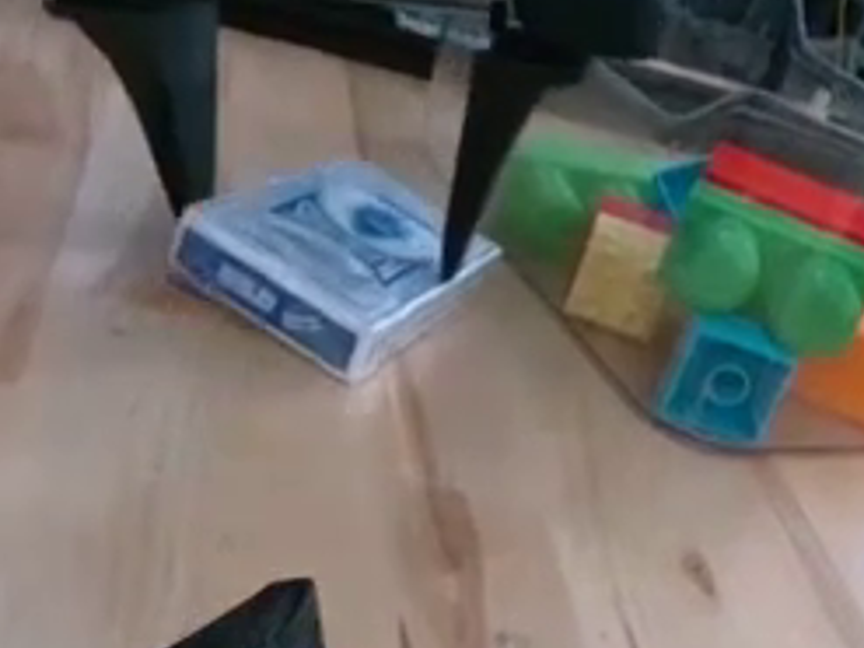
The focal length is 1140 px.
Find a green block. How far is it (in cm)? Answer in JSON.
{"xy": [750, 264], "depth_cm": 34.4}
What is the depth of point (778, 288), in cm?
34.5
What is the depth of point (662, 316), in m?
0.360
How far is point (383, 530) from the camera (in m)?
0.274
